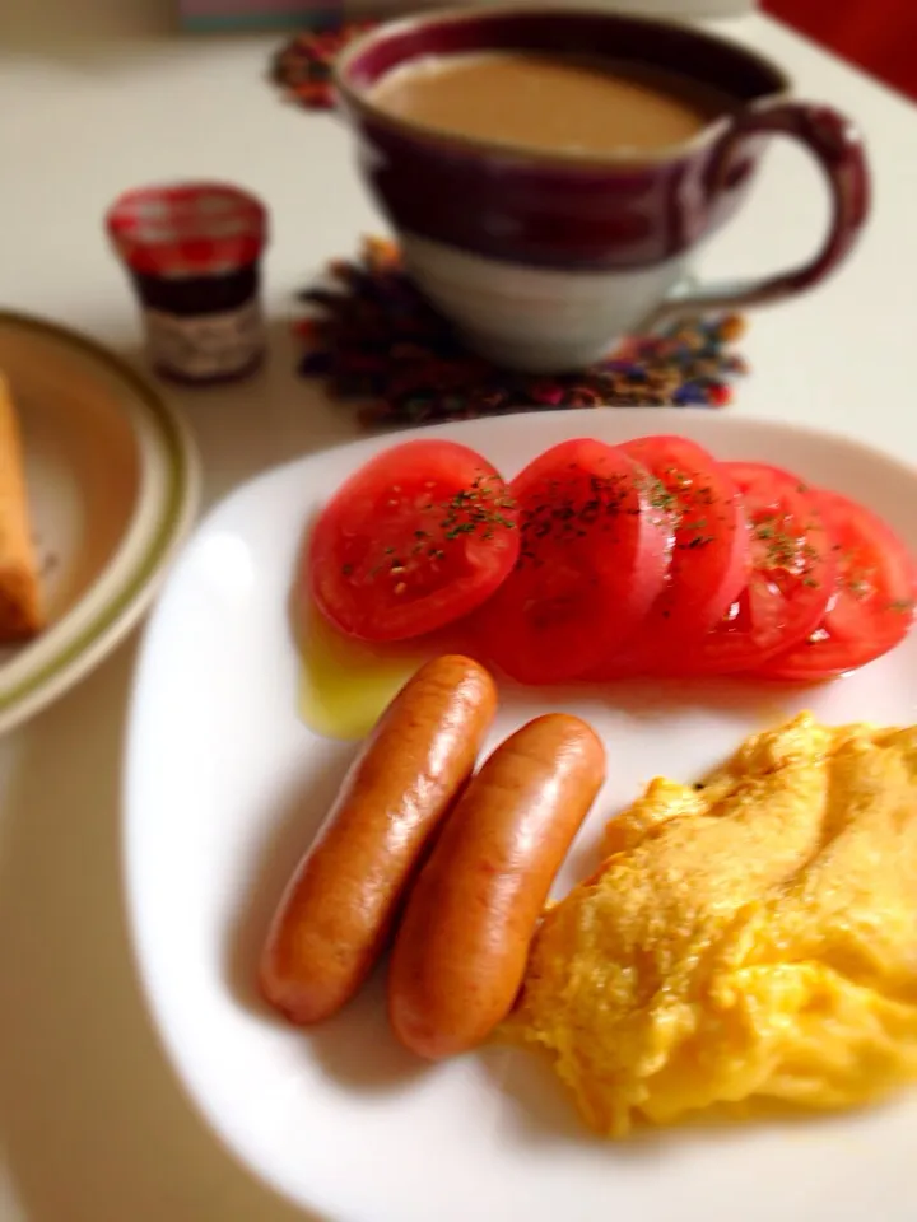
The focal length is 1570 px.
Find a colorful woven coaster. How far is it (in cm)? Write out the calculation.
Pixel: (462, 383)
Endpoints: (298, 334), (745, 372)
Size in pixels = √((745 - 298)² + (372 - 334)²) = 449 px
Actual size ≈ 12.4 cm
Depth = focal length · actual size / size in pixels = 1570 · 12.4 / 449 = 43.4 cm
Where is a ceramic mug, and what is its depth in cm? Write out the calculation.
Pixel: (583, 209)
Endpoints: (366, 178), (866, 197)
Size in pixels = √((866 - 366)² + (197 - 178)²) = 500 px
Actual size ≈ 12.2 cm
Depth = focal length · actual size / size in pixels = 1570 · 12.2 / 500 = 38.3 cm
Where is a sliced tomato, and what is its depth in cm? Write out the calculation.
Pixel: (576, 564)
Endpoints: (533, 681), (617, 449)
Size in pixels = √((617 - 533)² + (681 - 449)²) = 247 px
Actual size ≈ 5.5 cm
Depth = focal length · actual size / size in pixels = 1570 · 5.5 / 247 = 35.0 cm
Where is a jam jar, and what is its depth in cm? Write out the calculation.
Pixel: (195, 276)
Endpoints: (172, 185), (220, 381)
Size in pixels = √((220 - 172)² + (381 - 185)²) = 202 px
Actual size ≈ 5.3 cm
Depth = focal length · actual size / size in pixels = 1570 · 5.3 / 202 = 41.2 cm
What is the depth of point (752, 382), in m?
0.446
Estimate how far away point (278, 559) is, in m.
0.366
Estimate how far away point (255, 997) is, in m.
0.294
